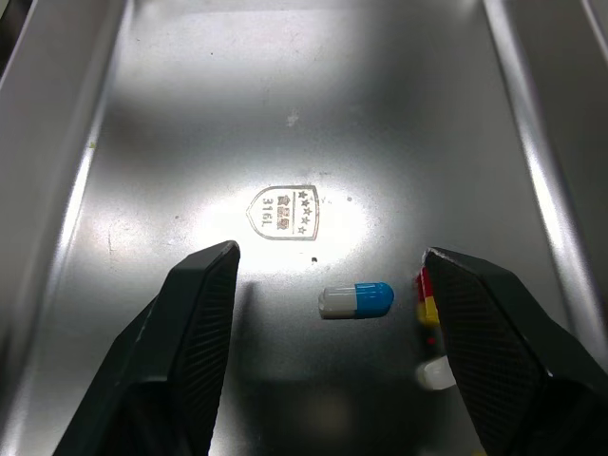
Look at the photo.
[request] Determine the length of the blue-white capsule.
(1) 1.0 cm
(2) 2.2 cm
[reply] 2
